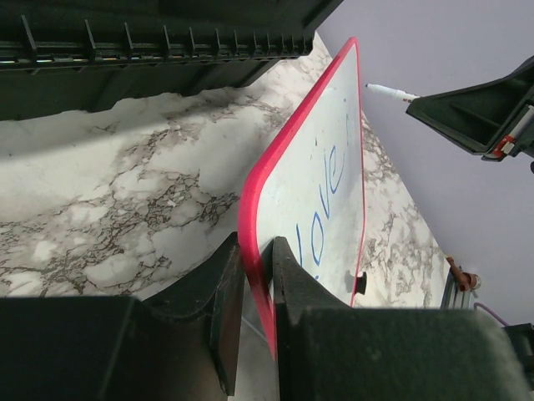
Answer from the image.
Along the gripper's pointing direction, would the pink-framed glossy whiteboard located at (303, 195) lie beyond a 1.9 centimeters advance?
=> Yes.
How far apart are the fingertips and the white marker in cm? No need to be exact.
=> 26
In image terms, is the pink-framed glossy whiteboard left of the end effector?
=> No.
